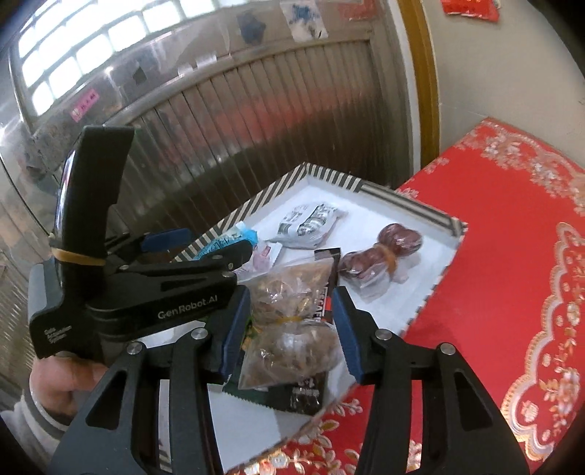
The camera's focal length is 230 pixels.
the dark packet at 307,393 vs the spot at pixel 393,123 nearer	the dark packet at 307,393
the spot at pixel 333,112 compared to the spot at pixel 442,156, nearer	the spot at pixel 442,156
the spot at pixel 403,79 z distance from camera	413 mm
the spot at pixel 393,197 depth value	206 mm
the spot at pixel 446,126 camera depth	491 mm
